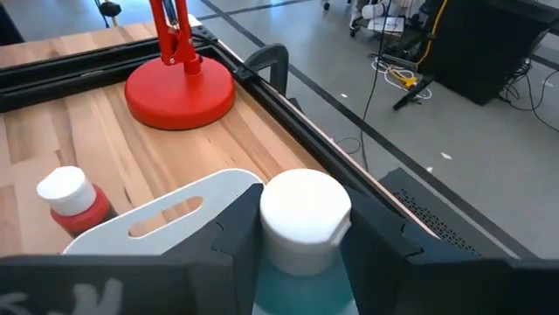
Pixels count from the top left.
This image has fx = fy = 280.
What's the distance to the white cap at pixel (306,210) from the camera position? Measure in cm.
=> 8.2 centimetres
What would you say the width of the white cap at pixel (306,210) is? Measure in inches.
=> 1.0 inches
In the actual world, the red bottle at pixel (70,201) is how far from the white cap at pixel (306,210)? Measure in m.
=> 0.172 metres
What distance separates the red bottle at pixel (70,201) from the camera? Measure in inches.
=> 7.1 inches
